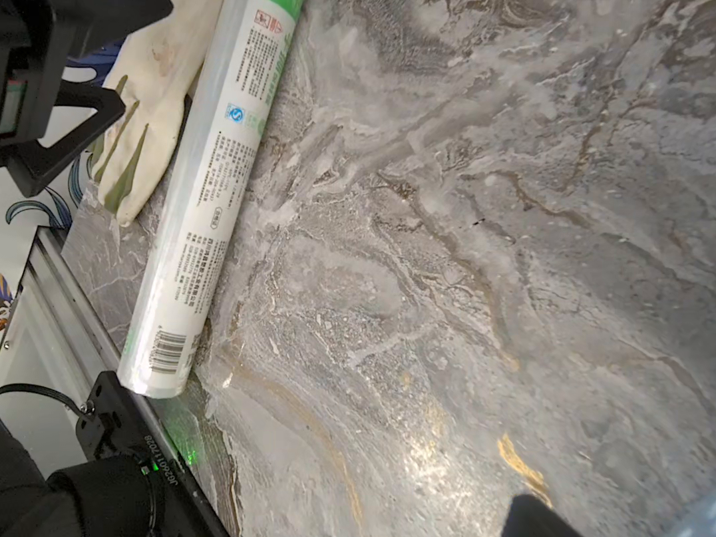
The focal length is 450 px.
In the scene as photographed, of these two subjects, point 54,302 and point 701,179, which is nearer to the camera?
point 701,179

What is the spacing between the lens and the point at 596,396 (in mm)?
197

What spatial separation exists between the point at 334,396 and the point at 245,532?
0.350 ft

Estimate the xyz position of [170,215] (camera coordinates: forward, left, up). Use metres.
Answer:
(0.277, 0.124, 0.032)

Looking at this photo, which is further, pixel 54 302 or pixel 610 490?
pixel 54 302

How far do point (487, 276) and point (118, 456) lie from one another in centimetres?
28.0

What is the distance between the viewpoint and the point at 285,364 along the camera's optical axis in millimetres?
274

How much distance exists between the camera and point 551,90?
21.9cm

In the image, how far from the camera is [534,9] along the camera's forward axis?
8.89 inches

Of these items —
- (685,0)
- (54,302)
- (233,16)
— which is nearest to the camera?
(685,0)

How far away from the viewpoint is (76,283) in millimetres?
406

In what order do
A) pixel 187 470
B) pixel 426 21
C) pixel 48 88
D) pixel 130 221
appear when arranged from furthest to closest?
pixel 130 221 > pixel 187 470 > pixel 426 21 > pixel 48 88

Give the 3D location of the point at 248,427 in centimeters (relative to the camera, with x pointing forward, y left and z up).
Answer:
(28.3, 7.3, -9.6)

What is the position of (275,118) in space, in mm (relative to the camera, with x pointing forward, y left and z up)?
(298, 58, 95)

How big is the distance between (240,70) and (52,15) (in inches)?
5.11

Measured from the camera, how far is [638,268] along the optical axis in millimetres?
196

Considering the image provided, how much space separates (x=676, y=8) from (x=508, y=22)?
6.5 centimetres

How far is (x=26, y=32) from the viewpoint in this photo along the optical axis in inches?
6.09

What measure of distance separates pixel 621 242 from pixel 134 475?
12.39 inches

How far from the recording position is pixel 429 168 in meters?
0.243

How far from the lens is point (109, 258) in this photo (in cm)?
38.0

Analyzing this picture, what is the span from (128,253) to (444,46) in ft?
0.952
